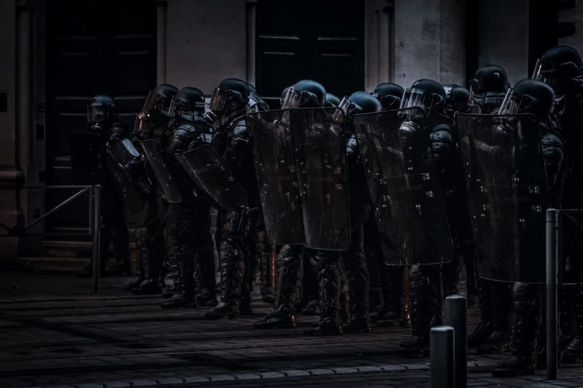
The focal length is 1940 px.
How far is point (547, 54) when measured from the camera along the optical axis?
1446cm

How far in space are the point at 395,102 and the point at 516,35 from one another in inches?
428

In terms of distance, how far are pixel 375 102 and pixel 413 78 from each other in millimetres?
11073

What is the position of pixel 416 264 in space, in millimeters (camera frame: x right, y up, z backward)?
(923, -524, -14315)

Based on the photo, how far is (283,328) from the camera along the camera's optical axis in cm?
1704

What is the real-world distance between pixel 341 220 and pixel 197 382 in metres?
3.72

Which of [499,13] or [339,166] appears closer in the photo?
[339,166]

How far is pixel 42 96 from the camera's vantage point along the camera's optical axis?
27480 millimetres

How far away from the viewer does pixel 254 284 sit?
79.3ft

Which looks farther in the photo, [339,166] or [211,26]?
[211,26]

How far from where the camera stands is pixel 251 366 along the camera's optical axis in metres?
13.4

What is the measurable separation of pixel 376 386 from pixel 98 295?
967 centimetres

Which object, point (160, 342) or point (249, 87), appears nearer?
point (160, 342)

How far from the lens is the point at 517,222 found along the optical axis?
12.9m

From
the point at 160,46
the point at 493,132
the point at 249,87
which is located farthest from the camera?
the point at 160,46

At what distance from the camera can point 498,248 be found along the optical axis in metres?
13.1

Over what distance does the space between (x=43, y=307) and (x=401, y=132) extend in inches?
270

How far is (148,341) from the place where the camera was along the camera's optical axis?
51.4 feet

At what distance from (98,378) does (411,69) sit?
15.6 meters

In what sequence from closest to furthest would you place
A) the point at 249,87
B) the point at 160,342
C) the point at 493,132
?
the point at 493,132, the point at 160,342, the point at 249,87

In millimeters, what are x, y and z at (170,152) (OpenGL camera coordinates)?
(-1193, 407, -19095)

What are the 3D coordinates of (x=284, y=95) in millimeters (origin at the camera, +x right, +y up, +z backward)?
(-62, 860, -16871)

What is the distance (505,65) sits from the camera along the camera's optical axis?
1131 inches
